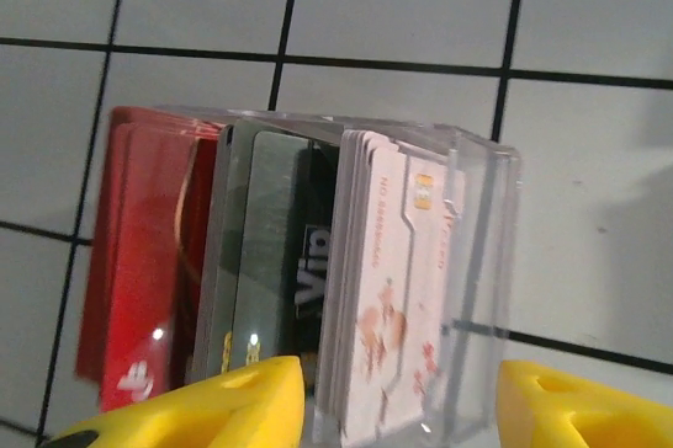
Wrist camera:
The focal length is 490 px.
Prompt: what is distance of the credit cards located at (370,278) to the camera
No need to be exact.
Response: 14 cm.

